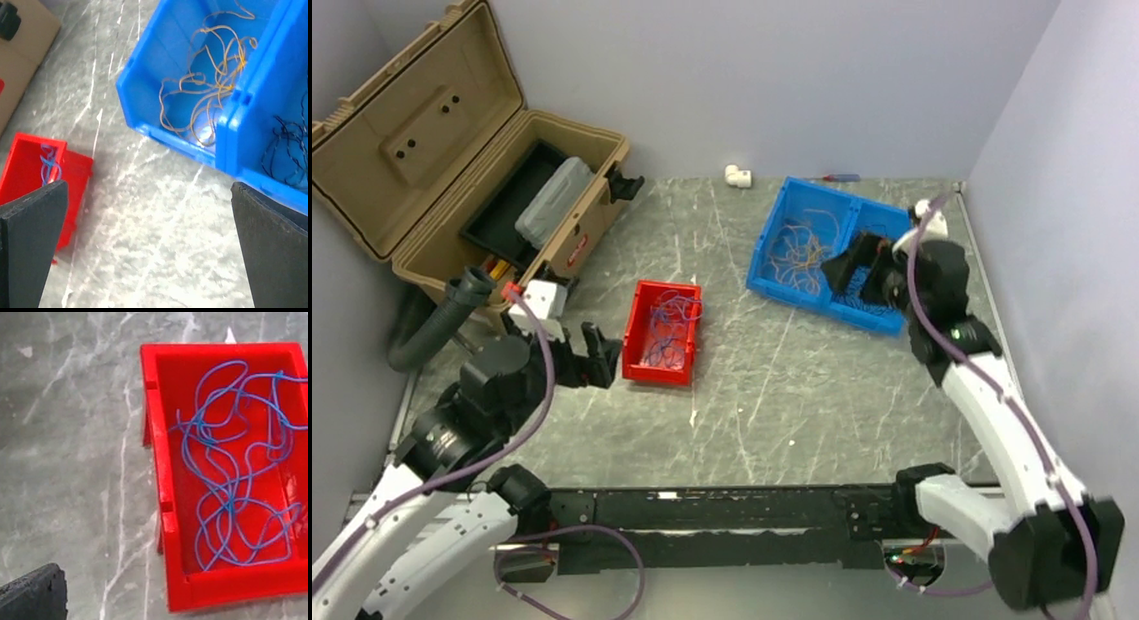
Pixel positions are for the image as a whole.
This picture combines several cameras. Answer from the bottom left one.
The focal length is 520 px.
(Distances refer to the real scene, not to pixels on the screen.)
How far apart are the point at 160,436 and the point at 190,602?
0.365 feet

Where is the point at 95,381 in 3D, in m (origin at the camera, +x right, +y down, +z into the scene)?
(-0.046, -0.069, 0.453)

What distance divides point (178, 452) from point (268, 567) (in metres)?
0.128

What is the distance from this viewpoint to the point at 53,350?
18.30 inches

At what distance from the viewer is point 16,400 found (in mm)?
440

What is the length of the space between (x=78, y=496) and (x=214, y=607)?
133 millimetres

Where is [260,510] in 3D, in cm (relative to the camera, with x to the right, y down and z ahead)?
(8.6, 3.6, 40.4)

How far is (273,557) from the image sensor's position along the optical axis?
0.387m

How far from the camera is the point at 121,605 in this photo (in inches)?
14.56

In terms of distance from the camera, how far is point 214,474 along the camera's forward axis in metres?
0.415

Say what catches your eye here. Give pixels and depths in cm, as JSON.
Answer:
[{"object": "red bin", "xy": [247, 588], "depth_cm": 34.1}]

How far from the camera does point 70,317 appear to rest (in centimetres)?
48.2

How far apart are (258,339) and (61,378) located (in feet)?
0.595

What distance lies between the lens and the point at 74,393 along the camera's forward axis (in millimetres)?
447

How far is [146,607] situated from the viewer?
37.0cm
